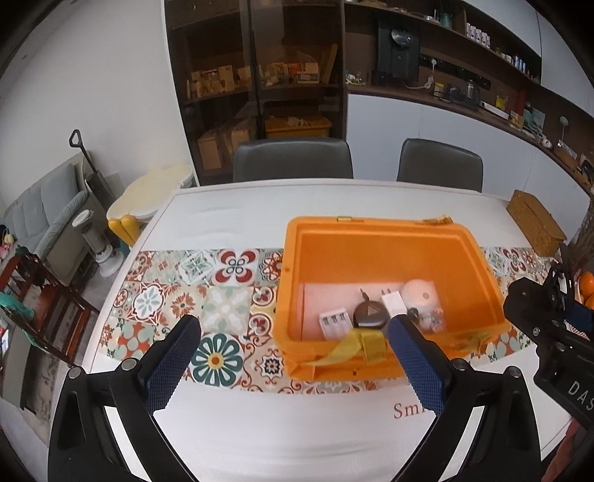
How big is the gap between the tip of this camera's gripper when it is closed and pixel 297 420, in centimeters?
23.7

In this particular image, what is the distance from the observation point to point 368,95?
82.2cm

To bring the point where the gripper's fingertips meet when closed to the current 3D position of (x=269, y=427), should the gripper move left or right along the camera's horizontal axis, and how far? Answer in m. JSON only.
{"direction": "left", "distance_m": 0.035}

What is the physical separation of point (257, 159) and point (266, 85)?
0.572m

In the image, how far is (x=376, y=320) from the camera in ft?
1.034

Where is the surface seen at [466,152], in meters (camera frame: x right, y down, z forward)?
(0.644, -0.372, 0.609)

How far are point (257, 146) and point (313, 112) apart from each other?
863 mm

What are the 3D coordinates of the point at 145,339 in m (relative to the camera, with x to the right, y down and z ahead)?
(-0.282, 0.165, 0.343)

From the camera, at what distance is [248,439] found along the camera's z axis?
0.235m

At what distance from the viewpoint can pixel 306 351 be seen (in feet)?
0.633

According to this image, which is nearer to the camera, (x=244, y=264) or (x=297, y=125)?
(x=244, y=264)

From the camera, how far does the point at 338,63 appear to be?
0.801 m

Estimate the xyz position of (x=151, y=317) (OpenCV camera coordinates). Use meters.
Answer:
(-0.284, 0.129, 0.377)

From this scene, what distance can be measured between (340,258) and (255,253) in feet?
0.659

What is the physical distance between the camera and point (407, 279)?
384mm

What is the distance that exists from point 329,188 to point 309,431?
0.602 meters

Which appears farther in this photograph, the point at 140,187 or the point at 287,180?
the point at 140,187

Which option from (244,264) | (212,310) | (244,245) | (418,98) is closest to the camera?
(212,310)

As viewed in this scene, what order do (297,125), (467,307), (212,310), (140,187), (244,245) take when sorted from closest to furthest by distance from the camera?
(467,307) → (212,310) → (244,245) → (297,125) → (140,187)

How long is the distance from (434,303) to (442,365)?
322mm

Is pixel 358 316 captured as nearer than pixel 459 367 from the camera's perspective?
No

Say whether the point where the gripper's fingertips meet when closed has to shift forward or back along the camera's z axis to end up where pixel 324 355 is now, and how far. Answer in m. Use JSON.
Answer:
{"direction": "forward", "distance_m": 0.061}

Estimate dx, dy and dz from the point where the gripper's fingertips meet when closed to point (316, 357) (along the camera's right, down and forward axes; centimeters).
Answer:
(2.1, 6.5, 6.9)

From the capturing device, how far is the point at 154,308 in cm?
39.1

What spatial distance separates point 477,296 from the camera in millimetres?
245

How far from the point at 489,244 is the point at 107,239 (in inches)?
90.17

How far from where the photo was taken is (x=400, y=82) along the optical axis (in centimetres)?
101.3
